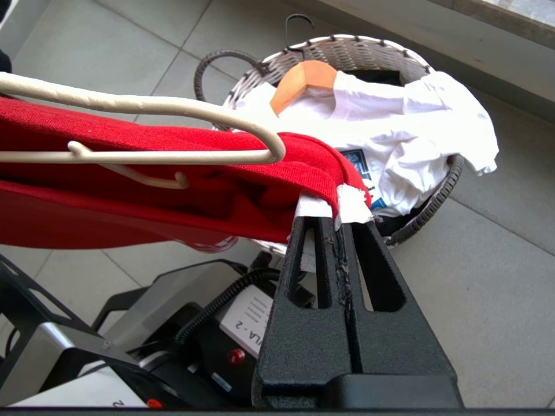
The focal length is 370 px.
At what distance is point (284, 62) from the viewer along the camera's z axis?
62.4cm

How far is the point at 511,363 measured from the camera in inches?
27.72

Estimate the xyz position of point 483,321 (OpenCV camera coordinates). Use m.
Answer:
(0.417, 0.231, 0.732)

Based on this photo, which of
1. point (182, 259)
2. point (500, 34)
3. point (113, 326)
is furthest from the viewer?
point (182, 259)

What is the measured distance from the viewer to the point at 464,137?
45.7 centimetres

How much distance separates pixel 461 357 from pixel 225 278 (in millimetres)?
503

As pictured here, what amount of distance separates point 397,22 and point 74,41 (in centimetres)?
106.5

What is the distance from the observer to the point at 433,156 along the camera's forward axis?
0.459 metres

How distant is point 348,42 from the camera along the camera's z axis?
1.874 feet

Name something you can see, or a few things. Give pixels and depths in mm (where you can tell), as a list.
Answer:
- white shirt (418,127): 488 mm
- wooden hanger (302,81)

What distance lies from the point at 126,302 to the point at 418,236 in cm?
62.5

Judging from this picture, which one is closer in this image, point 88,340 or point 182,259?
point 88,340

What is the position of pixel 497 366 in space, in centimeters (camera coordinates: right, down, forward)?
(43.6, 31.5, 71.1)

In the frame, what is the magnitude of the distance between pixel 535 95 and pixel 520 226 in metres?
0.263

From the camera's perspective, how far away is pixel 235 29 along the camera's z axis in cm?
105.3

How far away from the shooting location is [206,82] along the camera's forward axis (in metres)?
1.056

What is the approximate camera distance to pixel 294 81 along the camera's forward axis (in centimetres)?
58.7

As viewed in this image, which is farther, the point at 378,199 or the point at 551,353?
the point at 551,353
